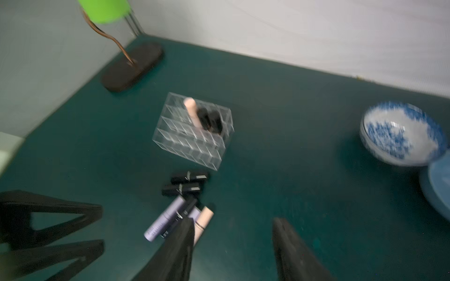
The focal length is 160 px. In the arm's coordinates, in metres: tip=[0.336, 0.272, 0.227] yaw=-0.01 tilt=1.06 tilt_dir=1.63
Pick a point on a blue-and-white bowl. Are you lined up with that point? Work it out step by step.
Blue-and-white bowl: pixel (403, 138)
Spot straight below the gripper: (244, 242)
Error right in the picture ≈ 0.310 m
Error up in the picture ≈ 0.157 m
Picture right, in the arm's axes = (cos(yaw), sin(yaw)) = (cos(-0.01), sin(-0.01)) = (1.000, -0.010)
Picture up, in the arm's axes = (-sin(yaw), cos(yaw)) = (0.010, 1.000)
Move = error right × picture right + error up × picture up = 0.310 × (1.000, -0.010) + 0.157 × (0.010, 1.000) = (0.312, 0.154) m
New position = tip + move = (0.336, 0.272) + (0.312, 0.154) = (0.648, 0.426) m
Distance to move = √(0.312² + 0.154²) = 0.348 m
Lined up (within 0.02 m)? 0.348 ≥ 0.02, so no
